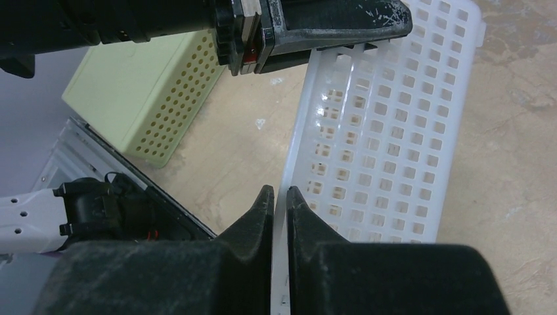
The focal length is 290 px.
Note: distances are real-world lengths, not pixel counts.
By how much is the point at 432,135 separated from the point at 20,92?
650 millimetres

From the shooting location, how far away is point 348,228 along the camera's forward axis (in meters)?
0.17

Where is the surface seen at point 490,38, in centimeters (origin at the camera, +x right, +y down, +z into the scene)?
(25.3, -15.2, 34.6)

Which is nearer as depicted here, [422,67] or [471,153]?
[422,67]

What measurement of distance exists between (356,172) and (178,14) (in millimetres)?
122

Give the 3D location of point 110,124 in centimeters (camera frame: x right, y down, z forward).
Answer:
(-26.3, -5.8, 42.9)

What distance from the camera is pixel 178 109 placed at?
0.45 m

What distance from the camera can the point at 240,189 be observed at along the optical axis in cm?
43.2

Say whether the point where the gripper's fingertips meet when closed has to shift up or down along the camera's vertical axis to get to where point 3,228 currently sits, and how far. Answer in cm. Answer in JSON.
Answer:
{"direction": "down", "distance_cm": 5.2}

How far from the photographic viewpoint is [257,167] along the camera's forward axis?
0.43 metres

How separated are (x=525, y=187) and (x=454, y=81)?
0.23m

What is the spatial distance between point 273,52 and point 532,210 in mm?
343

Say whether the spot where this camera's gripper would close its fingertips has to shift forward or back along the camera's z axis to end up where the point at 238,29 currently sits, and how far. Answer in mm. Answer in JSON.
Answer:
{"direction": "back", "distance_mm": 37}

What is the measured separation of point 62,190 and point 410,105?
15.12 inches

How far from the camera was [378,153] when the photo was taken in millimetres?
168

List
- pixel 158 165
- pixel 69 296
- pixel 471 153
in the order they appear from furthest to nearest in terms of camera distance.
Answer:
1. pixel 158 165
2. pixel 471 153
3. pixel 69 296

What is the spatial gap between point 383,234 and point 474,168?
0.23 m

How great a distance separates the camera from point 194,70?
1.425 feet

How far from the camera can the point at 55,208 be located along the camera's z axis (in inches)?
12.74

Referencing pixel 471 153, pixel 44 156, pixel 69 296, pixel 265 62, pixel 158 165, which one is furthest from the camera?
pixel 44 156

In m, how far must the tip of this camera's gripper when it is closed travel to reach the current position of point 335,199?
0.04

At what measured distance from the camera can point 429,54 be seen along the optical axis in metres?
0.17

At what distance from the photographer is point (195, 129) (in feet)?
1.57

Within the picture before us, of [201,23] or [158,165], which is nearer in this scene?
[201,23]

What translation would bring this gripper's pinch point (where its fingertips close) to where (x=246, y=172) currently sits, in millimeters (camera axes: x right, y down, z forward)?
(-55, 1, 283)

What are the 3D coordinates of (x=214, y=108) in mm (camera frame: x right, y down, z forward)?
(-115, -89, 472)

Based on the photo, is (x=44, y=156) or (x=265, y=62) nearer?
(x=265, y=62)
